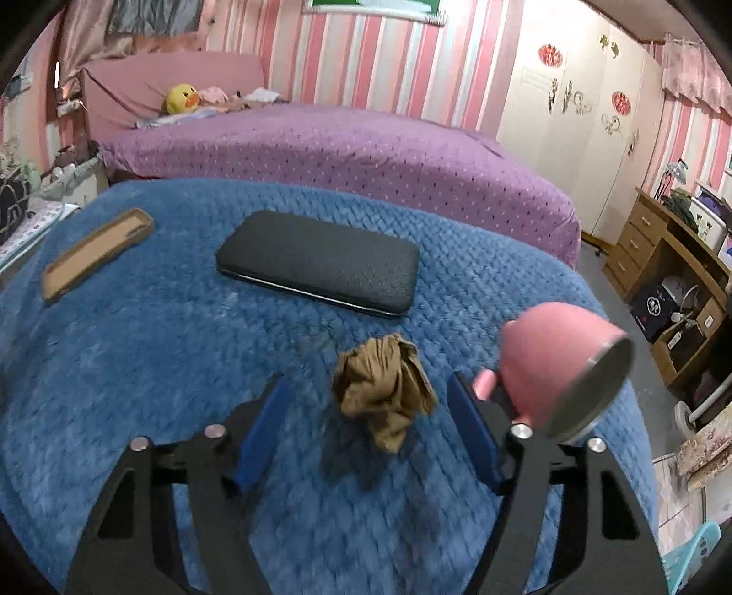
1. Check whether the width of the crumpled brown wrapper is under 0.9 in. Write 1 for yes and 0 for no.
0
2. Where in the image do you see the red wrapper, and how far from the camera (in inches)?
This photo doesn't show any red wrapper.
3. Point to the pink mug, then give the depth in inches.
(556, 366), 4.3 in
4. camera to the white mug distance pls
I don't see the white mug anywhere in the frame.
